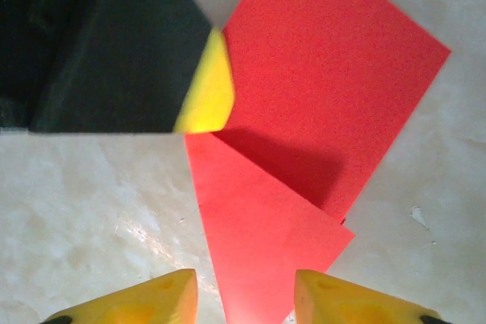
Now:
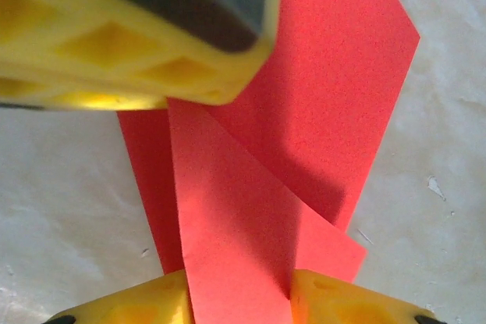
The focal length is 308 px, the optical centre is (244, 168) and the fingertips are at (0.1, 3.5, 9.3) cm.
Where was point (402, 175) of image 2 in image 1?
[384, 201]
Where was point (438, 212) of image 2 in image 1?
[418, 239]
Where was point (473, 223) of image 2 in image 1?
[456, 256]
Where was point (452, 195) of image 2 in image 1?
[438, 227]
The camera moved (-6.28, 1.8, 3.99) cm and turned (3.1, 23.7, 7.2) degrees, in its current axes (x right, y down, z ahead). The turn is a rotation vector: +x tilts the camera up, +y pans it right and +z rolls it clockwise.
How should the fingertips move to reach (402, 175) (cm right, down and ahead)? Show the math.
Match in image 1: (384, 201)
Lens distortion: small
With the camera's turn undone = (384, 201) rotated by (-3.1, -23.7, -7.2) degrees = (252, 206)
Disparity in x = 252 − 402 = -150 px
Pixels from centre = 252 − 244 = 8 px
Depth = (focal length × move right − pixels from centre × move ahead) ÷ disparity = (308 × (-6.28) − 8 × 3.99) ÷ (-150) = (-1934.24 − 31.92) ÷ (-150) = -1966.16 ÷ (-150) = 13.1 cm
Right of the camera = (x − centre x) × depth ÷ focal length = (402 − 244) × 13.1 ÷ 308 = 6.7 cm
Down from the camera = (y − centre y) × depth ÷ focal length = (175 − 168) × 13.1 ÷ 308 = 0.3 cm
Offset = (right, down, depth) − fingertips = (6.7, 0.3, 13.1) − (0.1, 3.5, 9.3) = (6.6, -3.2, 3.8) cm
Between the fingers? no
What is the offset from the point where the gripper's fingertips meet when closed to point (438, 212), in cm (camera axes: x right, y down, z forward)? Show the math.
Match in image 1: (418, 239)
Lens distortion: small
With the camera's turn undone = (418, 239) rotated by (-3.1, -23.7, -7.2) degrees = (284, 234)
Disparity in x = 284 − 438 = -154 px
Pixels from centre = 284 − 244 = 40 px
Depth = (focal length × move right − pixels from centre × move ahead) ÷ disparity = (308 × (-6.28) − 40 × 3.99) ÷ (-154) = (-1934.24 − 159.6) ÷ (-154) = -2093.84 ÷ (-154) = 13.6 cm
Right of the camera = (x − centre x) × depth ÷ focal length = (438 − 244) × 13.6 ÷ 308 = 8.6 cm
Down from the camera = (y − centre y) × depth ÷ focal length = (212 − 168) × 13.6 ÷ 308 = 1.9 cm
Offset = (right, down, depth) − fingertips = (8.6, 1.9, 13.6) − (0.1, 3.5, 9.3) = (8.5, -1.6, 4.3) cm
Between the fingers? no
